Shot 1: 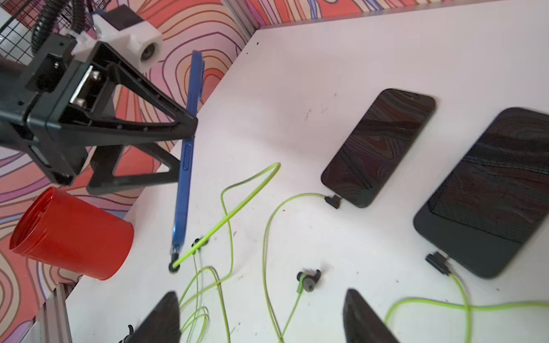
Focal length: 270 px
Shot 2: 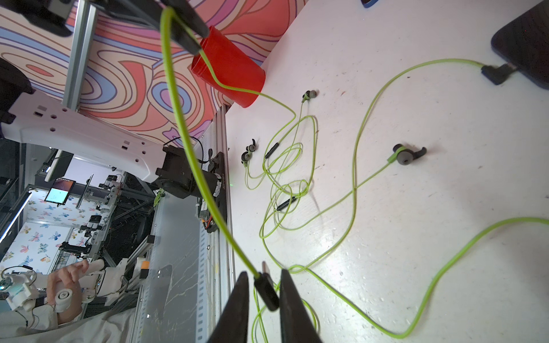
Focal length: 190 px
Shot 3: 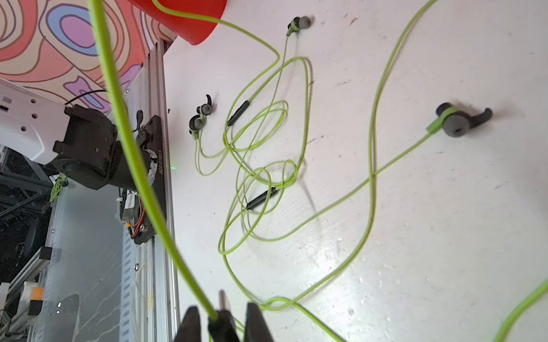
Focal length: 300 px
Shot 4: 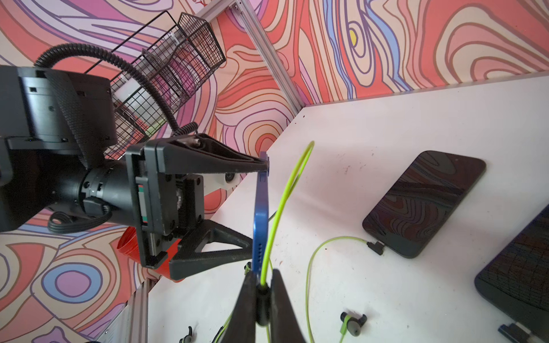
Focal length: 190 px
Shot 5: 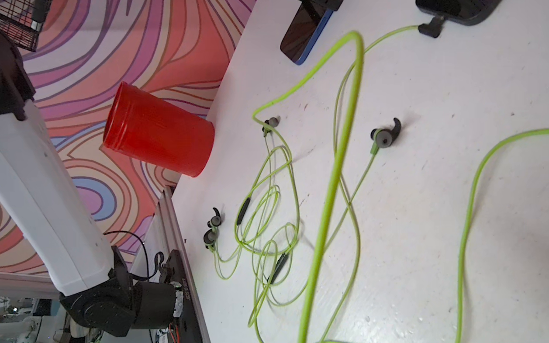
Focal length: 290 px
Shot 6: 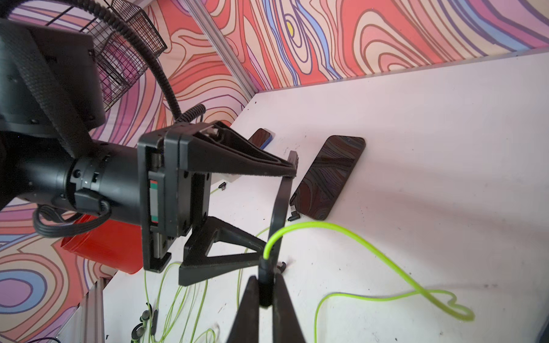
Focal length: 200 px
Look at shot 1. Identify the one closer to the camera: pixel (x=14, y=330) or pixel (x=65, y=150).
pixel (x=65, y=150)
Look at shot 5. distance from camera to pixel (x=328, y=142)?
about 30.5 centimetres
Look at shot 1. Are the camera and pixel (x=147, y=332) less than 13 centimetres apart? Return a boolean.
true
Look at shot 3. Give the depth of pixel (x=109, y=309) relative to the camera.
about 43.4 centimetres
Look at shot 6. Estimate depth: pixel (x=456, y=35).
about 34.2 centimetres
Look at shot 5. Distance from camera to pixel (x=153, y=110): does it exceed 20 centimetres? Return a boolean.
true
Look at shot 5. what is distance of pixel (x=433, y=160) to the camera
about 20.4 centimetres
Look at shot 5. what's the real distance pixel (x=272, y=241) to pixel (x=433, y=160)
about 17.9 centimetres
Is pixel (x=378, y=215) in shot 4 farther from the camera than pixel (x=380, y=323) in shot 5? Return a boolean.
true
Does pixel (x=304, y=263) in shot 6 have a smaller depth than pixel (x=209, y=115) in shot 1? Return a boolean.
true
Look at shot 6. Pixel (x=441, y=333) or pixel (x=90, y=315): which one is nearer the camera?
pixel (x=441, y=333)
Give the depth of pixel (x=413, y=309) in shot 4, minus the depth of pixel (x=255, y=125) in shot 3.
-14.2 centimetres
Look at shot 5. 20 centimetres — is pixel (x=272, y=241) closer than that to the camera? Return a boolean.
false
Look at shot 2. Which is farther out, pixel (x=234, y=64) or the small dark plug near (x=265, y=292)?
pixel (x=234, y=64)
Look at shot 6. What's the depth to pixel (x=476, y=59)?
about 34.1 centimetres
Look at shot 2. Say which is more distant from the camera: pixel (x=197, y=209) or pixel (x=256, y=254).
pixel (x=197, y=209)
